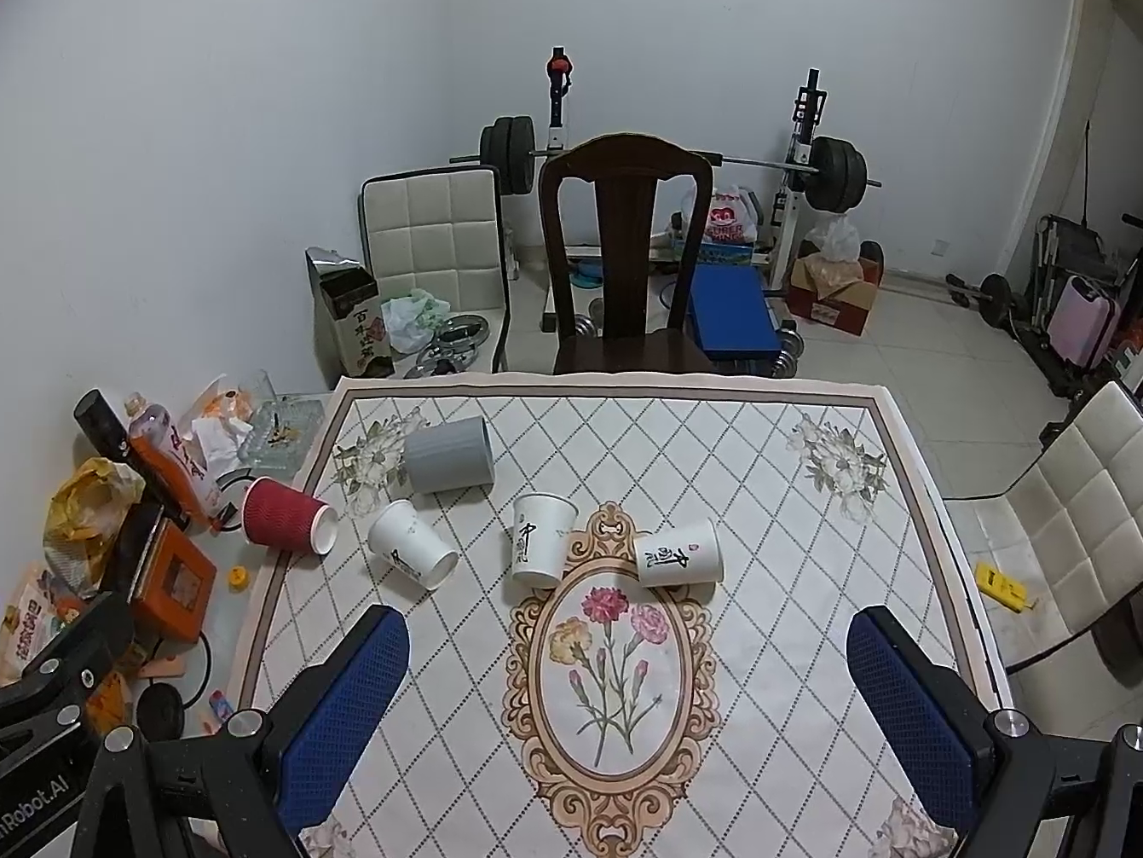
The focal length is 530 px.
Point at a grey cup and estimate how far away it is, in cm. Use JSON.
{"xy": [449, 455], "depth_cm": 60.3}
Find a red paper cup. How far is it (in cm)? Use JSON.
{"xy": [283, 517], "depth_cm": 53.5}
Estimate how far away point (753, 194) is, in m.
2.209
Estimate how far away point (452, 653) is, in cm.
51.6
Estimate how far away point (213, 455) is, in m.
0.620
